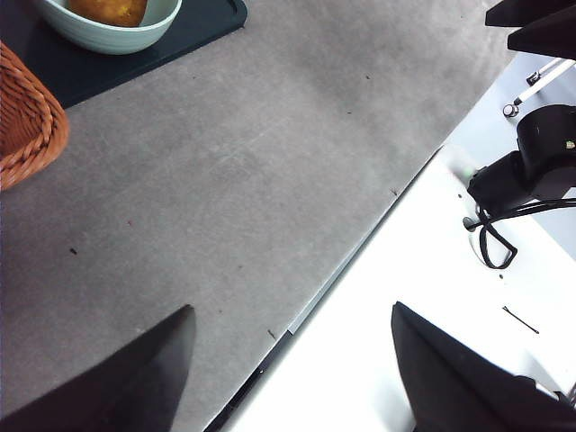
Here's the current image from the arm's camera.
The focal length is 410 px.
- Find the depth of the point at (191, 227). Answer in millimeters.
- 332 mm from the camera.
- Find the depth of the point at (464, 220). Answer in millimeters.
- 488 mm from the camera.
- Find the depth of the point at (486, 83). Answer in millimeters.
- 646 mm from the camera.
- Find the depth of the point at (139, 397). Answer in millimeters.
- 87 mm from the camera.
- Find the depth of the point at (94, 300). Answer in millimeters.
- 280 mm from the camera.
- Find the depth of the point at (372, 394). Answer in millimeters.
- 346 mm from the camera.
